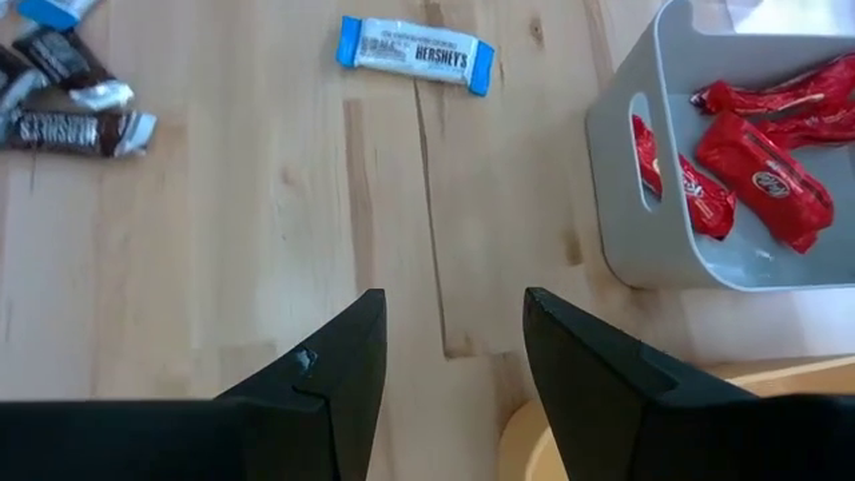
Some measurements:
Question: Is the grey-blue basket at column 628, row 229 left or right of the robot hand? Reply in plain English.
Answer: The side of the gripper that the grey-blue basket at column 628, row 229 is on is the right.

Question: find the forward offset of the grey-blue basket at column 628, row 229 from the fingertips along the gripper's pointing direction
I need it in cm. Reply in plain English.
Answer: Looking down the gripper's axis, the fingertips are behind the grey-blue basket at column 628, row 229 by 11.7 cm.

